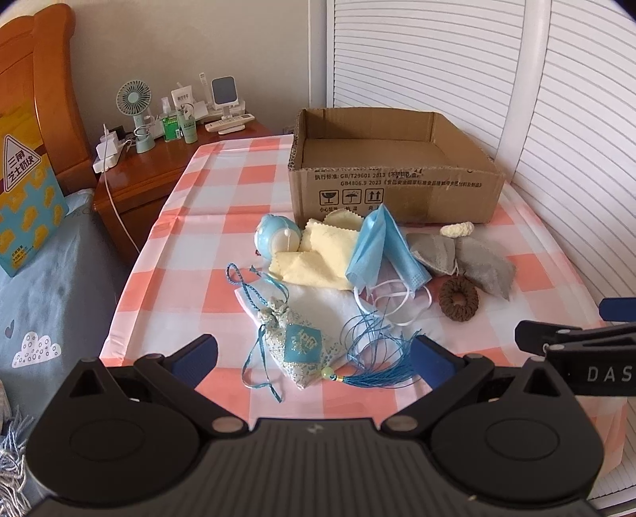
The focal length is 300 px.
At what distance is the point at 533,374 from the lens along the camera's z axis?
71 mm

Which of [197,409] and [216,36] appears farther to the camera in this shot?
[216,36]

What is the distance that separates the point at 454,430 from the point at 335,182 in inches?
10.70

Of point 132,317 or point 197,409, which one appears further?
point 132,317

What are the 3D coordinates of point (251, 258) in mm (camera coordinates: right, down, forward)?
(-68, -9, 316)

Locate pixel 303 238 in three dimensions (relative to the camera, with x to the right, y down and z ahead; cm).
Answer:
(-1.0, -2.9, 29.5)

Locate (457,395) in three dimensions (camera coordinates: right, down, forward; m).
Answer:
(0.039, 0.035, 0.069)

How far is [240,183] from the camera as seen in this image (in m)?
0.424

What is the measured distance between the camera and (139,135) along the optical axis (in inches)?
26.03

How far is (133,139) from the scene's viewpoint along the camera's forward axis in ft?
2.400

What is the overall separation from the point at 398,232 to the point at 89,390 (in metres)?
0.263

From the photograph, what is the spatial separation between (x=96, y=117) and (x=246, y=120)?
1.780ft

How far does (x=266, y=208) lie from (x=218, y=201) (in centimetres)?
7.4

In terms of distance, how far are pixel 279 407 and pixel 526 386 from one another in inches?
7.07

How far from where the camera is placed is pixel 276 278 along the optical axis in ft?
0.916

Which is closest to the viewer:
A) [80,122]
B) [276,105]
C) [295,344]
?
[295,344]

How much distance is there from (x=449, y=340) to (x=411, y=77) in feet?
2.258

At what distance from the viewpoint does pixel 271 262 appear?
311 millimetres

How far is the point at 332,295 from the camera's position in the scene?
0.263m

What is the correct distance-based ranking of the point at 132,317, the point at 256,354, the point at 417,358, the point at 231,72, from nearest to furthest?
1. the point at 417,358
2. the point at 256,354
3. the point at 132,317
4. the point at 231,72

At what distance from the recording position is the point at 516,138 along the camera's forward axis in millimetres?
409

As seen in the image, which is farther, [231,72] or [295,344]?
[231,72]

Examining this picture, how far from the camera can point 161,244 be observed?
0.332m
